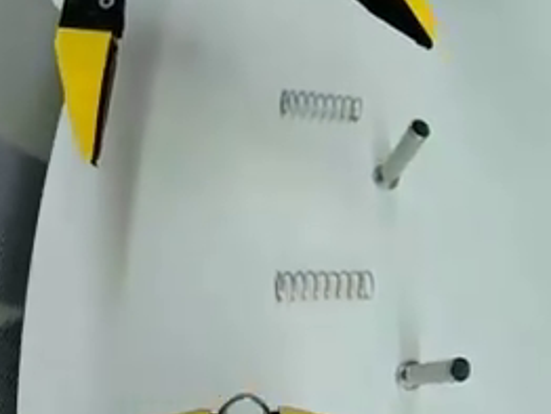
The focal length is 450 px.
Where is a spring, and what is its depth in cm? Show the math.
Position in the image: (316, 106)
Opposite edges: (279, 101), (361, 110)
Apparent size = sqrt((361 - 279)**2 + (110 - 101)**2) = 82 px
True size ~ 5.5 cm
Distance = focal length * true size / apparent size = 450 * 5.5 / 82 = 30.2 cm
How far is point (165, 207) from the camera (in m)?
0.25
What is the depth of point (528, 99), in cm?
29.6
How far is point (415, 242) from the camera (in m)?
0.25
